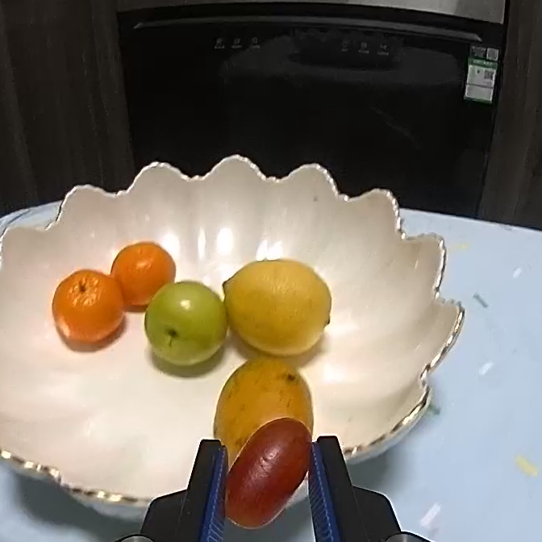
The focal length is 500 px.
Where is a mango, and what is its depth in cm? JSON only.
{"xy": [264, 401], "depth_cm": 21.8}
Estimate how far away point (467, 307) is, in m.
0.337
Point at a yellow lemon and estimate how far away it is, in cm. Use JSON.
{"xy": [277, 306], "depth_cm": 26.6}
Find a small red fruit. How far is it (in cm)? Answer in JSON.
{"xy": [266, 472], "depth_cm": 11.0}
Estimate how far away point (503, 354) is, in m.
0.298
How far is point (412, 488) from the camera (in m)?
0.231
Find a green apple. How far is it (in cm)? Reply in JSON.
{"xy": [185, 322], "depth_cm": 26.7}
